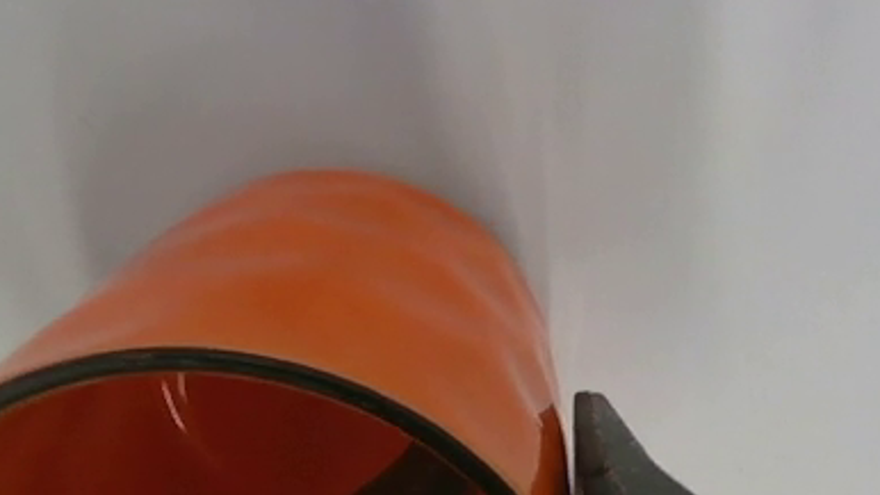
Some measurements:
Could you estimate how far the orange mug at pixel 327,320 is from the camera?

It's 0.101m away.

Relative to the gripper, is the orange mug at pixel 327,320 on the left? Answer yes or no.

yes

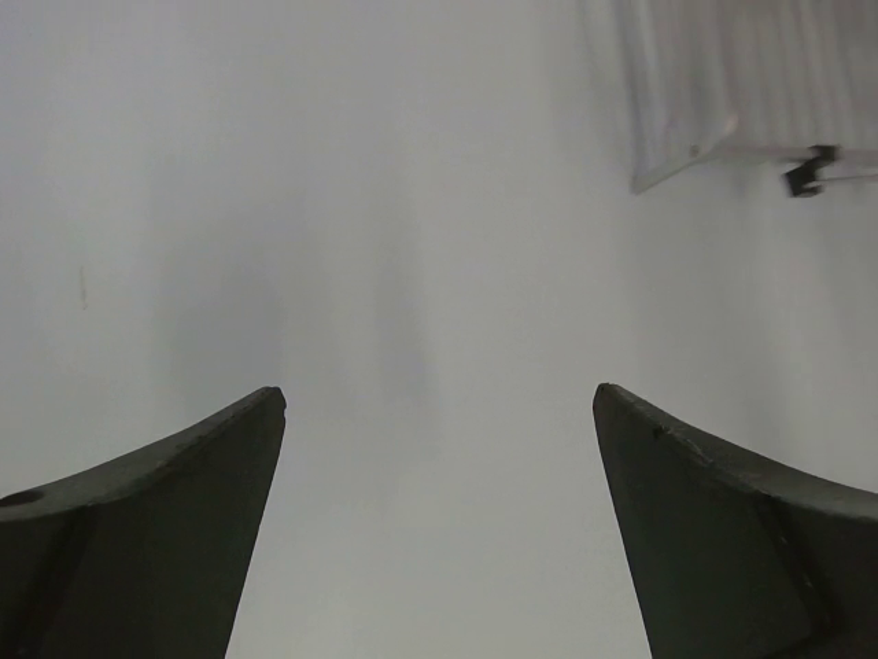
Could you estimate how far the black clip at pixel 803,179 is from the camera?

It's 0.387m away.

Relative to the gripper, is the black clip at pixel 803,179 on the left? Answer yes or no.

no

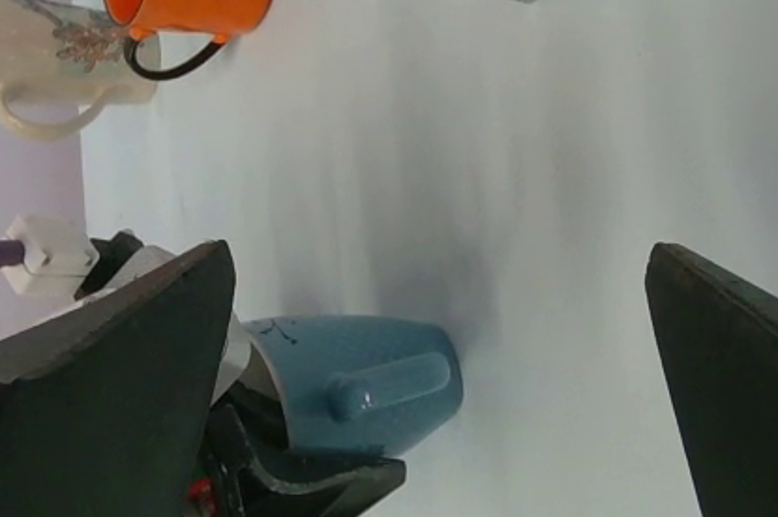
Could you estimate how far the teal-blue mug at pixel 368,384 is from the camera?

It's 0.285m away.

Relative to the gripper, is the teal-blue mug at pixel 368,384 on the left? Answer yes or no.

yes

